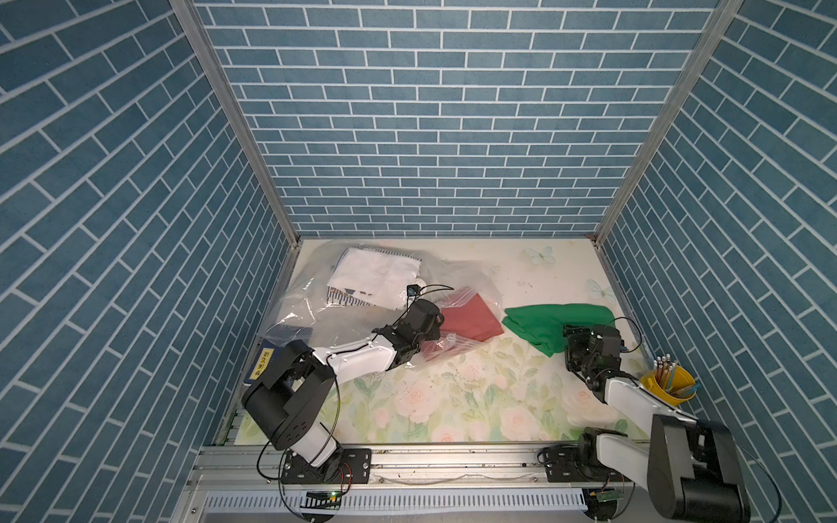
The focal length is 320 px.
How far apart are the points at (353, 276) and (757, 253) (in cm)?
98.6
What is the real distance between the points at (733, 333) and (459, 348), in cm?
61.4
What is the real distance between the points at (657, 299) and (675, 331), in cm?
11.0
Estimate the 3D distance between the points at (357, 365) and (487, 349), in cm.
49.4
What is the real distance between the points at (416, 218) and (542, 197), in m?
0.458
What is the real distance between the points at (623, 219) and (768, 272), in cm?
52.5
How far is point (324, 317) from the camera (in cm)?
91.1
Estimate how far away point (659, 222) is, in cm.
94.6
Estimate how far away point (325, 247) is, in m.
1.192
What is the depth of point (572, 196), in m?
1.127
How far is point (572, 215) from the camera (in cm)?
119.9
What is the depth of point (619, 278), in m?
1.163
